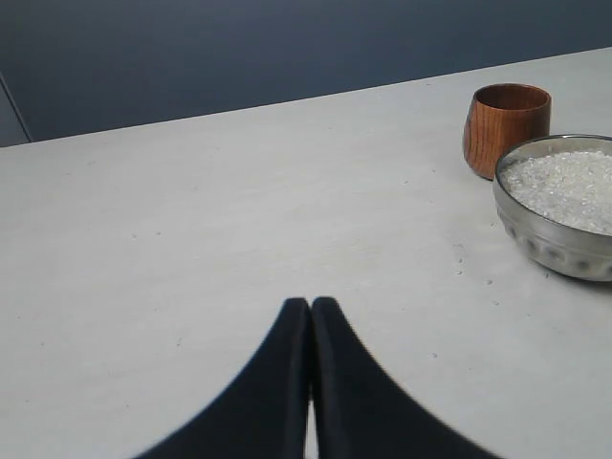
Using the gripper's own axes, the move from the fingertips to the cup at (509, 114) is 179 mm to the right, 2 mm up and 322 mm forward.
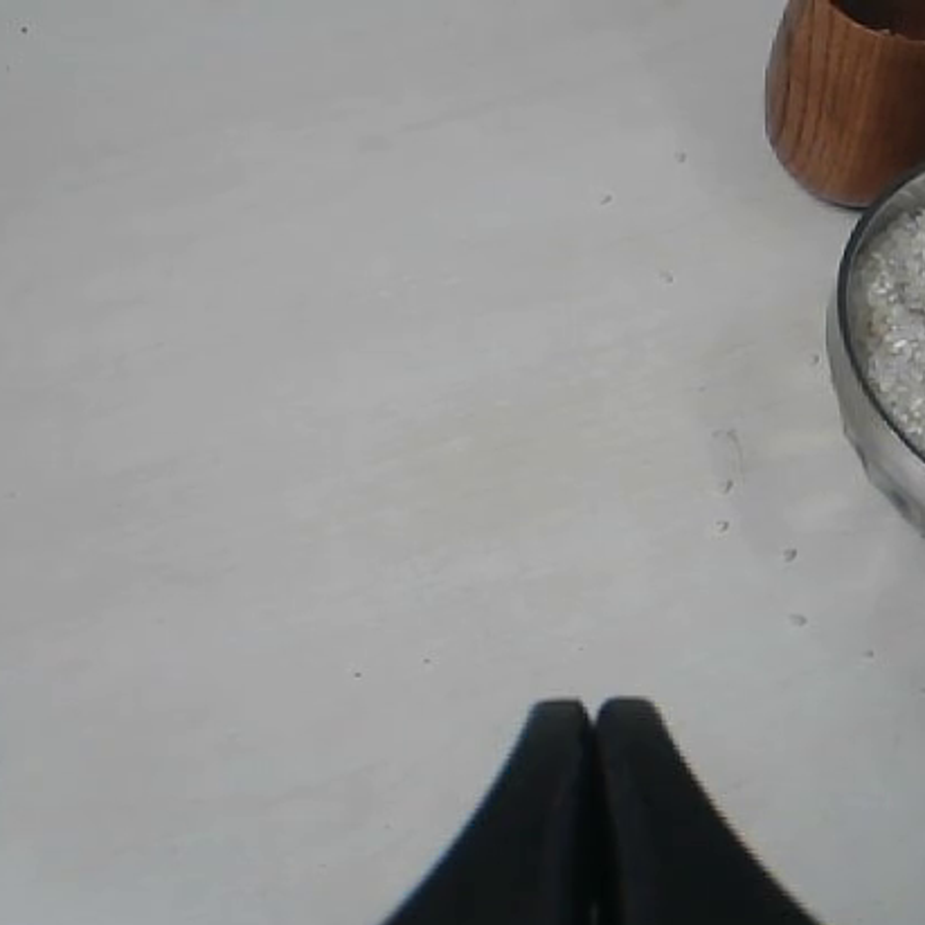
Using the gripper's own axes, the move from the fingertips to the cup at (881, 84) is 93 mm to the right, 68 mm up and 271 mm forward.
